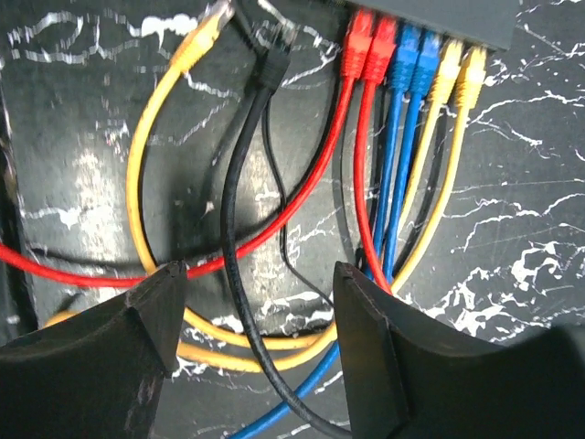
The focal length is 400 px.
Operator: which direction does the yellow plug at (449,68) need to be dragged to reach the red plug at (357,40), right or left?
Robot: Left
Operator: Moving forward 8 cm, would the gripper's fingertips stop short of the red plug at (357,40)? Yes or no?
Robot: Yes
